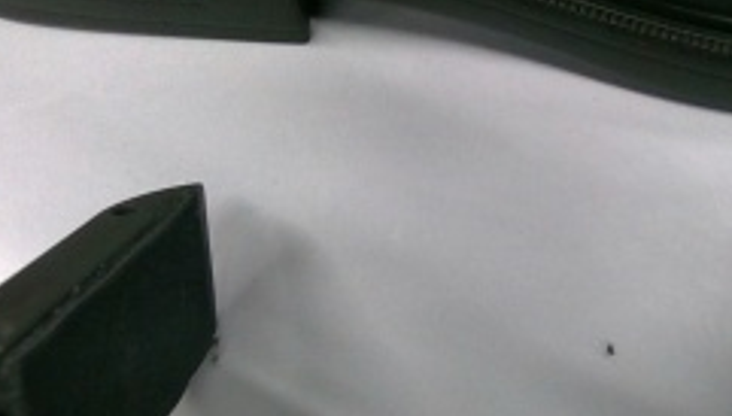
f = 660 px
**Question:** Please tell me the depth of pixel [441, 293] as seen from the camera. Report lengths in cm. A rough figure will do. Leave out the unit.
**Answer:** 10

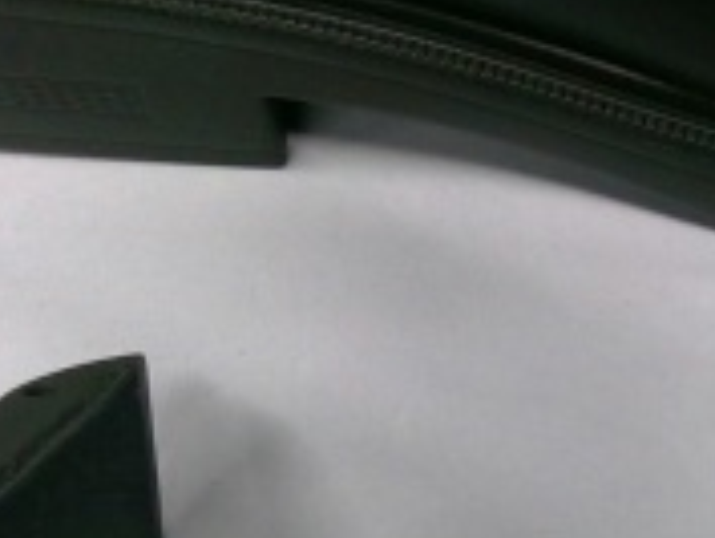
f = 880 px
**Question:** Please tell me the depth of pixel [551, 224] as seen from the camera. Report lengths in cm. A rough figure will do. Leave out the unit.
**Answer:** 11

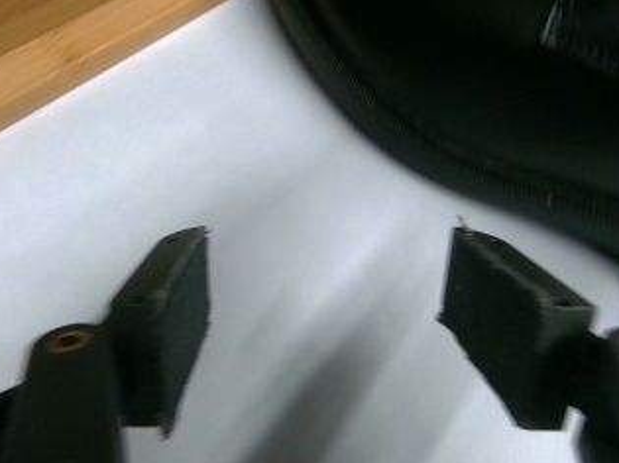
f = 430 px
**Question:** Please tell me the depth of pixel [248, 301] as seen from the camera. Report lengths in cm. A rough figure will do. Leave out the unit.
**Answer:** 14

